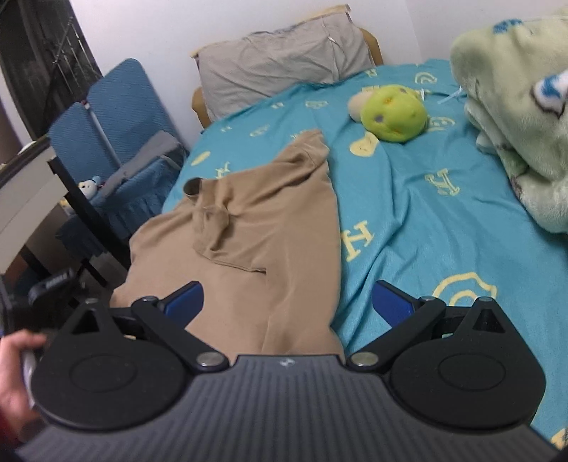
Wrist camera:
- the spot at (122, 146) depth: 1153 millimetres
- distance camera to the spot at (133, 89): 1024 millimetres
- line length the spot at (91, 154) to the spot at (182, 67): 693 millimetres
- the spot at (395, 120) depth from viewpoint: 418 millimetres
- the spot at (91, 154) depth: 1125 millimetres
- sensor-to-spot at (182, 67) distance: 1018 millimetres
- dist the spot at (122, 146) to the spot at (395, 120): 1309 millimetres
